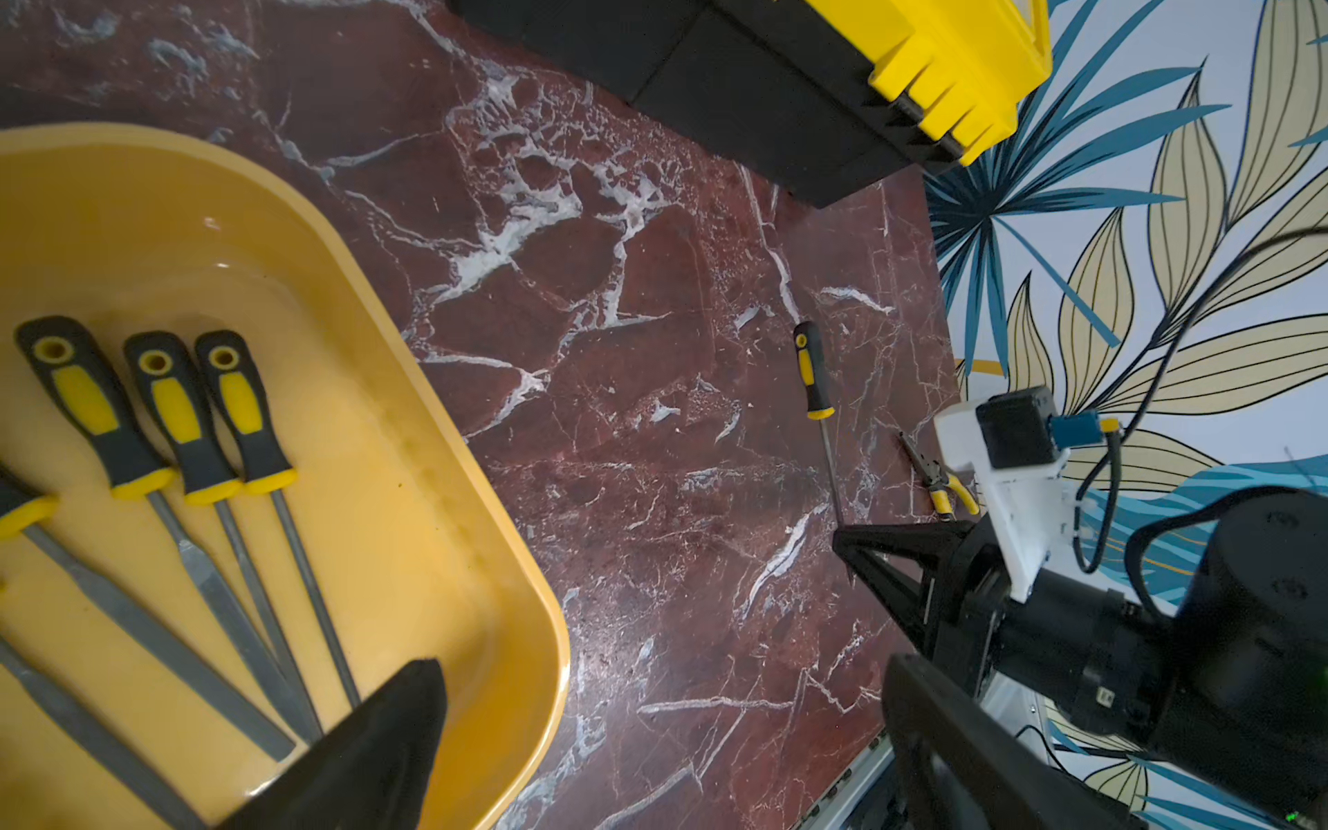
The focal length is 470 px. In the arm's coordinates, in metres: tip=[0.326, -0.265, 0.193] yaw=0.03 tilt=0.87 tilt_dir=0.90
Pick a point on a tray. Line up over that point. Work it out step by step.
Tray: at (149, 232)
Where the gripper would land: (456, 568)
Error right in the picture ~ -0.115 m
Error up in the picture ~ 0.123 m
Picture right, in the arm's axes = (cos(yaw), sin(yaw)) = (cos(0.03), sin(0.03)) = (1.000, 0.030)
Picture up, in the arm's axes = (-sin(yaw), cos(yaw)) = (-0.030, 1.000)
Move = error right * picture right + error up * picture up = -0.115 * (1.000, 0.030) + 0.123 * (-0.030, 1.000) = (-0.119, 0.120) m
Target = tip + move = (0.326, -0.265) + (-0.119, 0.120) = (0.207, -0.145) m
Distance to move = sqrt((-0.119)**2 + 0.120**2) = 0.169 m
Lined up already (within 0.02 m)? 0.169 >= 0.02, so no
